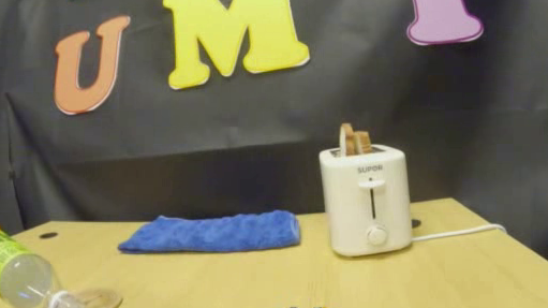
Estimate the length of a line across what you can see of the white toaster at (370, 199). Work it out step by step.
True size ≈ 12.3 cm
Edge pixels: (325, 204), (409, 195)
Size in pixels = √((409 - 325)² + (204 - 195)²) = 84 px
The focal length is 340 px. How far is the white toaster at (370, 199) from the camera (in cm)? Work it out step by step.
Depth = focal length × true size / size in pixels = 340 × 12.3 / 84 = 49.8 cm
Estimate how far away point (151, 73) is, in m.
0.78
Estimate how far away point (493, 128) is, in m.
0.62
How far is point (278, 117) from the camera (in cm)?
72.0
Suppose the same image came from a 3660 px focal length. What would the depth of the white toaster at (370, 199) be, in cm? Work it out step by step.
Depth = focal length × true size / size in pixels = 3660 × 12.3 / 84 = 535.9 cm
